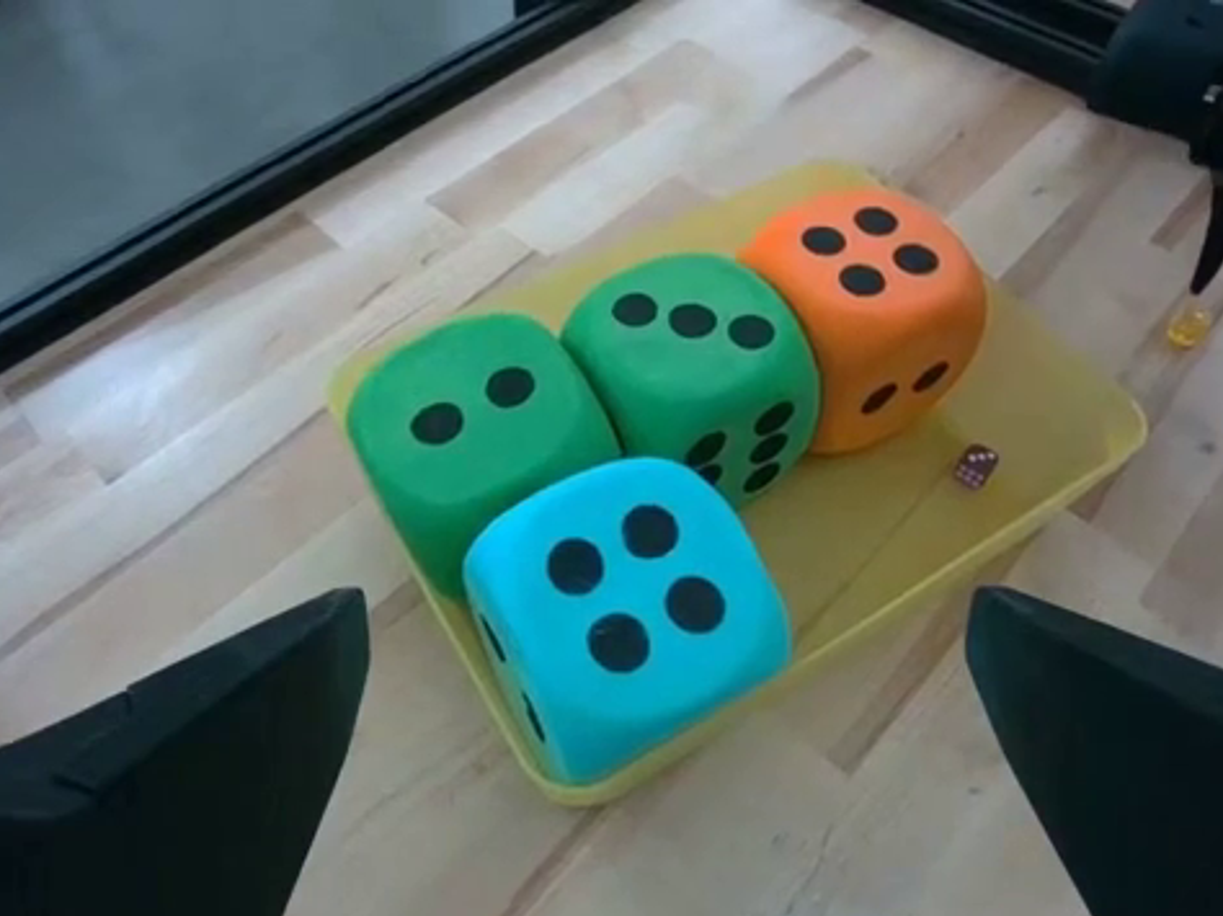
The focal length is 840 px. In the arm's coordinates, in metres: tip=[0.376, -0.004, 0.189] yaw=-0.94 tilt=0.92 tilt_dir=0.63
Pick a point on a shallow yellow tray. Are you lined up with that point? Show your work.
Shallow yellow tray: at (1069, 447)
Spot straight below the gripper: (632, 855)
Error right in the image ≈ 0.198 m
Error up in the image ≈ 0.165 m
Image right, in the arm's axes = (cos(yaw), sin(yaw)) = (cos(-0.94), sin(-0.94)) = (0.590, -0.808)
Image up, in the arm's axes = (-sin(yaw), cos(yaw)) = (0.808, 0.590)
Move = error right × image right + error up × image up = 0.198 × (0.590, -0.808) + 0.165 × (0.808, 0.590) = (0.250, -0.063) m
Goal = tip + move = (0.376, -0.004) + (0.250, -0.063) = (0.626, -0.067) m
Length of the move = √(0.250² + (-0.063)²) = 0.258 m
Lined up (within 0.02 m)? 0.258 ≥ 0.02, so no
